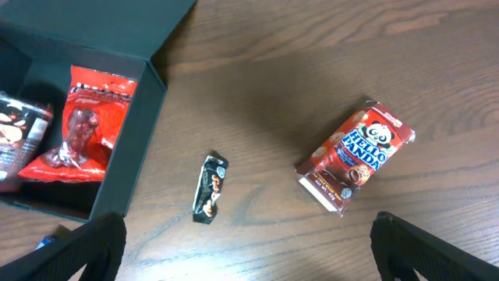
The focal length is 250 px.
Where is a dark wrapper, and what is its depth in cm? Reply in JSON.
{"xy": [214, 168], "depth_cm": 31.8}
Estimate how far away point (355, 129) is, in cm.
31.7
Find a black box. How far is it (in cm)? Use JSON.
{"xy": [103, 35], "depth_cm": 29.2}
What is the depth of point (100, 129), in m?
0.300
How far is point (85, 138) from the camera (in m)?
0.291
